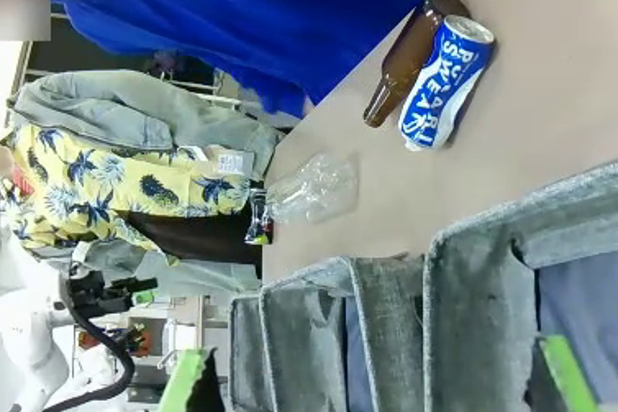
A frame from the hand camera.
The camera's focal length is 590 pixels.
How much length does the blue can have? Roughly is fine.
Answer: Maybe 14 centimetres.
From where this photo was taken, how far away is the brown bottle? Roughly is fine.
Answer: It's about 61 centimetres away.
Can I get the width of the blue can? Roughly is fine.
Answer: It's about 5 centimetres across.
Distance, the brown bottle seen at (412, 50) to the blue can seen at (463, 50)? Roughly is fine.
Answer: Best guess: 9 centimetres.
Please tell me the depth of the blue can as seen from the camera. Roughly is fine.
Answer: It's 53 centimetres away.
